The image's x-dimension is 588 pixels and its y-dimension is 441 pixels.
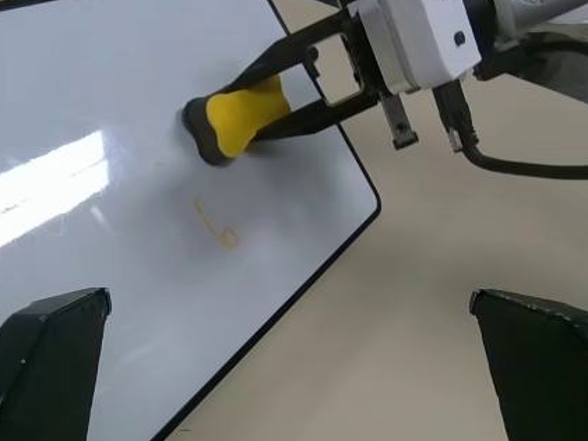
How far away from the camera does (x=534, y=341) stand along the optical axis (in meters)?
0.086

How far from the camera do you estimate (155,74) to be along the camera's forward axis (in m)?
0.285

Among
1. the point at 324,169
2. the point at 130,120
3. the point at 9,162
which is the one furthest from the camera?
the point at 324,169

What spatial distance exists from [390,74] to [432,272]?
0.145 metres

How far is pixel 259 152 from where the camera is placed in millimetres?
323

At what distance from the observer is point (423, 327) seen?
12.39 inches

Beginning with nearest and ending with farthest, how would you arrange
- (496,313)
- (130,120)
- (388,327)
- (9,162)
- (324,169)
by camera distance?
(496,313), (9,162), (130,120), (388,327), (324,169)

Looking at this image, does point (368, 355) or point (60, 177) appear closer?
point (60, 177)

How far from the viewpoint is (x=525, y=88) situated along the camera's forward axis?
2.046 feet

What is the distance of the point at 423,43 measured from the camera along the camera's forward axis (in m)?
0.234

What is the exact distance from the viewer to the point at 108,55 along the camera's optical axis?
0.877ft

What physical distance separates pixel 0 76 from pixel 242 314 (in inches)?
6.14

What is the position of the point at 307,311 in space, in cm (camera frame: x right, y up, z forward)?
(0.7, -5.1, 30.6)

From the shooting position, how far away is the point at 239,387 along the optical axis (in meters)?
0.258

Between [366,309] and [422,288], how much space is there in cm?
4.5

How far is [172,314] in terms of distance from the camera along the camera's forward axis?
25.1 cm

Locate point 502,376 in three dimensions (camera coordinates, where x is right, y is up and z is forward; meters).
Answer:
(0.036, -0.027, 0.096)

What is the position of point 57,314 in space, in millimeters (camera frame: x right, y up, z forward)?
(-34, -14, 76)

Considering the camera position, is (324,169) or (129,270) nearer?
(129,270)

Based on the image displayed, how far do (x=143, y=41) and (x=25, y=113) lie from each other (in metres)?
0.082

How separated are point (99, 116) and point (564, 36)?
0.225 m

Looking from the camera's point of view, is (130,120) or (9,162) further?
(130,120)

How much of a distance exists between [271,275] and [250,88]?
0.102m
